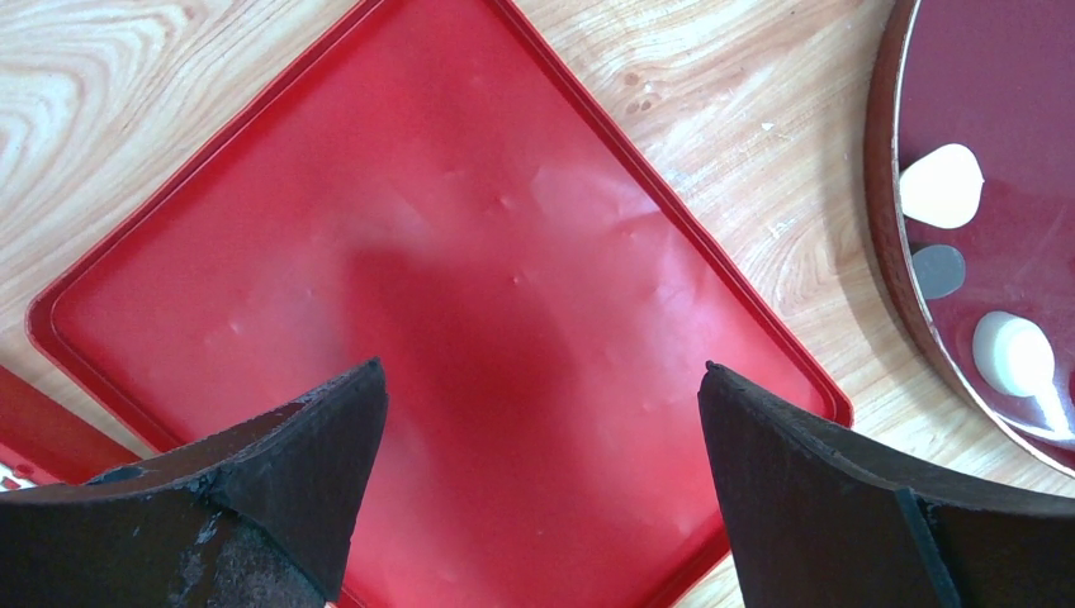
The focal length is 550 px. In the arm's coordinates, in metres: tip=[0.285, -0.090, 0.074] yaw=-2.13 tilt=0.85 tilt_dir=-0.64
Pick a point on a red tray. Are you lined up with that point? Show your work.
Red tray: pixel (424, 218)
Where the gripper would land, going straight down: (526, 345)
Offset right in the picture ≈ -0.039 m
Offset up in the picture ≈ 0.047 m
Picture right, in the arm's axes = (cos(yaw), sin(yaw)) = (cos(-2.13), sin(-2.13)) = (-0.531, -0.848)
Picture up, in the arm's axes = (-sin(yaw), cos(yaw)) = (0.848, -0.531)
Move = offset right × picture right + offset up × picture up = -0.039 × (-0.531, -0.848) + 0.047 × (0.848, -0.531) = (0.061, 0.008) m
New position = tip + move = (0.285, -0.090) + (0.061, 0.008) = (0.346, -0.082) m
Distance to move = √(0.061² + 0.008²) = 0.062 m
Lined up (within 0.02 m)? 0.062 ≥ 0.02, so no
